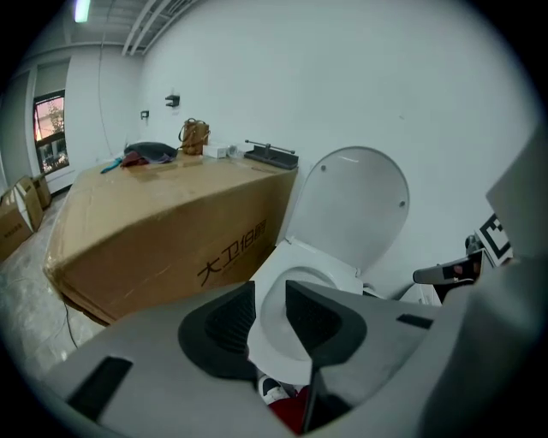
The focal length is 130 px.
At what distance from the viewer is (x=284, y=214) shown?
0.756m

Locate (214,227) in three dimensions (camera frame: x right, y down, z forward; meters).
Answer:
(-0.133, 0.019, 0.278)

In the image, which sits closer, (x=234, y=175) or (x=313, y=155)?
(x=234, y=175)

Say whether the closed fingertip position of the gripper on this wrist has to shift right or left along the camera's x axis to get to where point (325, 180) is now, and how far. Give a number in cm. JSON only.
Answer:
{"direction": "right", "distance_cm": 16.1}

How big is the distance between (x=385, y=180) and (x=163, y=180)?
1.964ft

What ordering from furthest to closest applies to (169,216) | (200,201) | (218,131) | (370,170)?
(218,131) → (370,170) → (200,201) → (169,216)

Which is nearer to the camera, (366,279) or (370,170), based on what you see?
(370,170)

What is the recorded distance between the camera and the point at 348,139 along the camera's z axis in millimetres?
474

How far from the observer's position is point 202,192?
22.5cm

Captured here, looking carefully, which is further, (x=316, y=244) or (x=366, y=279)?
(x=366, y=279)

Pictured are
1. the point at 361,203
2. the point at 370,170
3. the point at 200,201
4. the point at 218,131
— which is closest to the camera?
the point at 200,201

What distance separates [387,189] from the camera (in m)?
0.313

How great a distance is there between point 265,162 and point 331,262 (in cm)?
54.3

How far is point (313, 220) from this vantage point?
0.455m

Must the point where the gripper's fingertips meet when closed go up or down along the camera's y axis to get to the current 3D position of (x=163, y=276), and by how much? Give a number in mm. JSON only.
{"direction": "down", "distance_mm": 57}

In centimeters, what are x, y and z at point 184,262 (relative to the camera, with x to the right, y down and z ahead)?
(-18.5, 9.1, 23.2)

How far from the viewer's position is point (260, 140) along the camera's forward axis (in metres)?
0.665

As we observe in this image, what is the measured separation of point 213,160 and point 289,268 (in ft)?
1.755

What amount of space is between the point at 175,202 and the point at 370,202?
49.2cm

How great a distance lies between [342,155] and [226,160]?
0.476m

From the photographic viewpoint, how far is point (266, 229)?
0.593 meters

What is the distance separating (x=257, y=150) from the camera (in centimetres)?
67.1

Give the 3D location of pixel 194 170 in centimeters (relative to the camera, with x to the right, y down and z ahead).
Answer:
(-24.1, -14.8, 35.0)

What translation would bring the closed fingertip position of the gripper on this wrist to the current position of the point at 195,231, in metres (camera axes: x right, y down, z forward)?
(-0.159, -0.028, 0.120)

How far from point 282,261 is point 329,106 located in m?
0.686

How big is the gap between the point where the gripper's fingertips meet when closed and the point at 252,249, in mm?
440

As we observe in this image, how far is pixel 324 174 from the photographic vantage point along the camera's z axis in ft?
1.270
